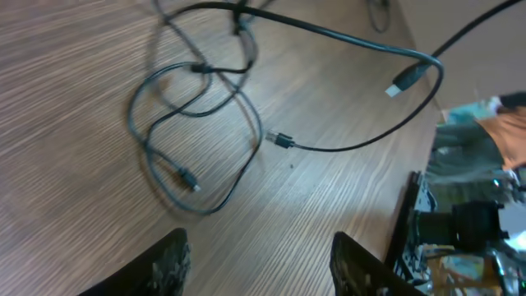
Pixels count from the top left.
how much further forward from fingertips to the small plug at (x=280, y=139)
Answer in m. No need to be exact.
Roughly 0.24 m.
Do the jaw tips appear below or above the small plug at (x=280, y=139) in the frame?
Below.
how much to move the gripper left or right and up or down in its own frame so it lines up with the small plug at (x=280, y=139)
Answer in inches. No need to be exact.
1 in to the right / 3 in down.
